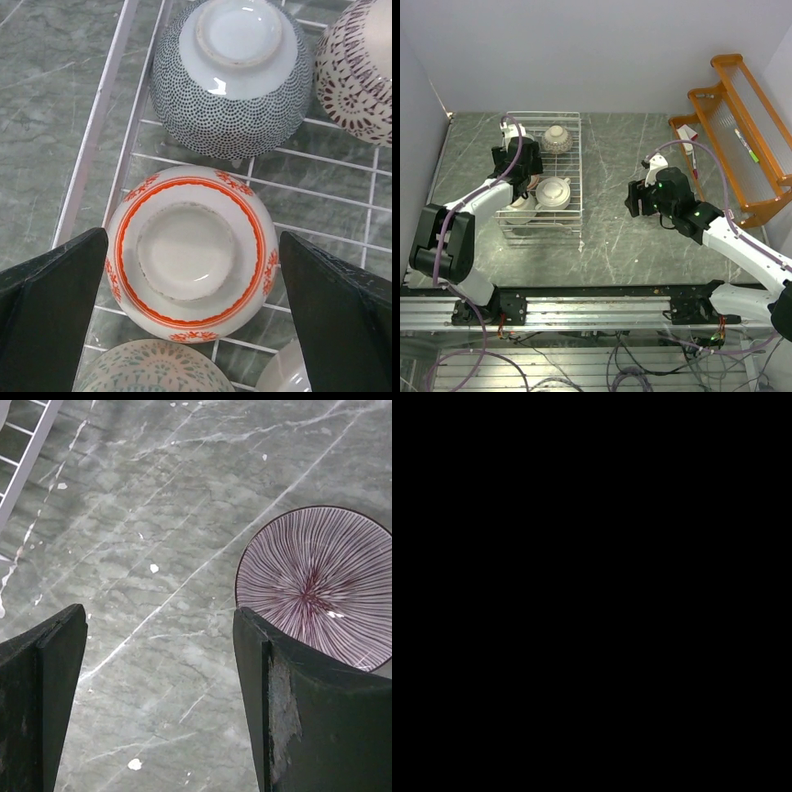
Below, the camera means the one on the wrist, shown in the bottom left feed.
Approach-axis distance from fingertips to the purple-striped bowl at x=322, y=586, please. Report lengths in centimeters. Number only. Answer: 8.2
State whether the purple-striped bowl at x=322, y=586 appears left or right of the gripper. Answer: right
